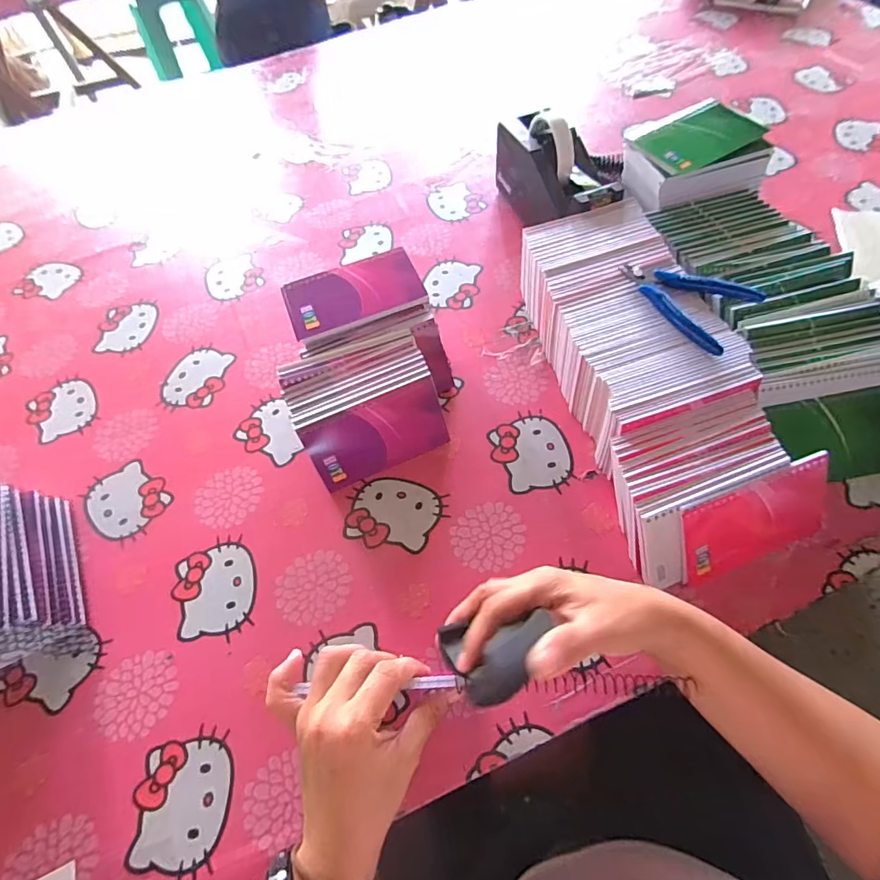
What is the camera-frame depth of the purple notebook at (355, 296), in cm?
46.6
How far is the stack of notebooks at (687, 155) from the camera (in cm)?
53.2
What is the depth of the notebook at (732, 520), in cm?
38.0
